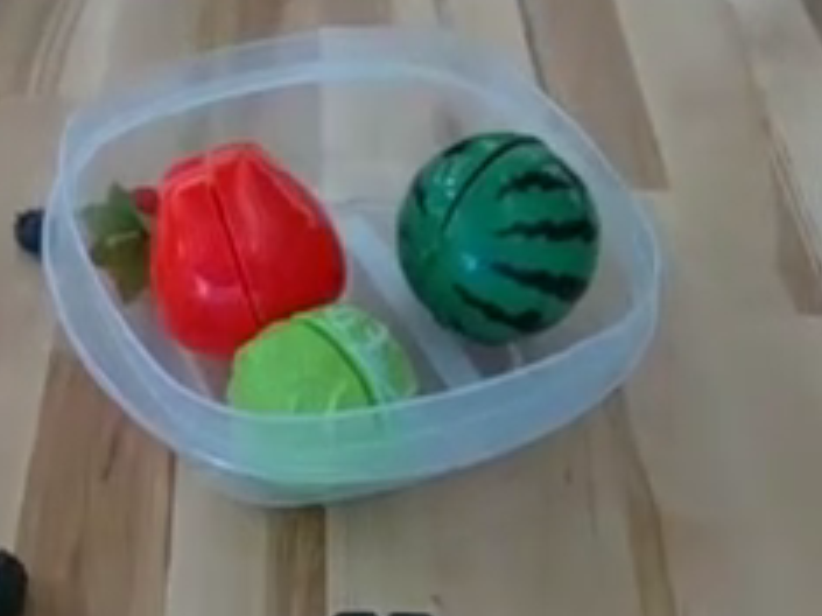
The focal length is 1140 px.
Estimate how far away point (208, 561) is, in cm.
32.1
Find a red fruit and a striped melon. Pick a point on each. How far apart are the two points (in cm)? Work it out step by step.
Red fruit: pixel (239, 239), depth ≈ 32.6 cm
Striped melon: pixel (501, 229), depth ≈ 31.9 cm
Offset in the image plane ≈ 7.4 cm
Depth offset = 32.6 − 31.9 = 0.7 cm
Total distance = √(offset in the image plane² + depth offset²) = √(7.4² + 0.7²) = 7.4 cm
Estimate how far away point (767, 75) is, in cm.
48.2
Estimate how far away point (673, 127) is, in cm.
45.5
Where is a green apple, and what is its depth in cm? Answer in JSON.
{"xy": [323, 372], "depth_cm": 30.1}
